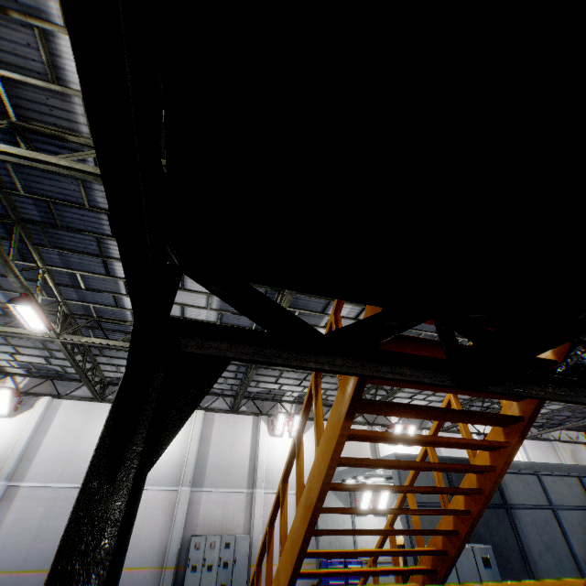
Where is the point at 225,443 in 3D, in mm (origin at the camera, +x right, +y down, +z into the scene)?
(-3937, 8811, 17141)

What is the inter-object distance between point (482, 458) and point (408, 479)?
1597mm

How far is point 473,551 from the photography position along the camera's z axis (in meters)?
8.16

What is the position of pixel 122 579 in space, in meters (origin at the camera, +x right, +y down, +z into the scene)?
(-7.49, 12.56, 12.86)

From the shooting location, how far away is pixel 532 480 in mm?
10734

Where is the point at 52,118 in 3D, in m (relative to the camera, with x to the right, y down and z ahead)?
(-4.94, -3.59, 6.02)

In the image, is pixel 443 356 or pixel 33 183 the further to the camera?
pixel 33 183

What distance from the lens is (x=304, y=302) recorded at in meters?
11.0

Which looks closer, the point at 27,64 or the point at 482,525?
the point at 27,64

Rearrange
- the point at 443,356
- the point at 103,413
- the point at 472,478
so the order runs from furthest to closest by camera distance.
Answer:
1. the point at 103,413
2. the point at 472,478
3. the point at 443,356

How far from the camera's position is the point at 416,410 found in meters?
2.93

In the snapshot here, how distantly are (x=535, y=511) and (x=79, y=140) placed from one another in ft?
56.3

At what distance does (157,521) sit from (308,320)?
1255cm

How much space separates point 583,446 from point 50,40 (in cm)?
3874

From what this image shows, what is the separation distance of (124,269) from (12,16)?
6949 mm

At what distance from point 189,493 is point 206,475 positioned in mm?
1085

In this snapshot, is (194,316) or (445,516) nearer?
(445,516)

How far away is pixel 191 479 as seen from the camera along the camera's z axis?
15531mm

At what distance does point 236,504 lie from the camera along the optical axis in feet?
51.1

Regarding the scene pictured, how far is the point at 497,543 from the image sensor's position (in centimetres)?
910

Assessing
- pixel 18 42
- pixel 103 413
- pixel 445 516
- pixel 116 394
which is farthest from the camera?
pixel 103 413

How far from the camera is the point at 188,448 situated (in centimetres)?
1631

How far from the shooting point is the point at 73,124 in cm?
612
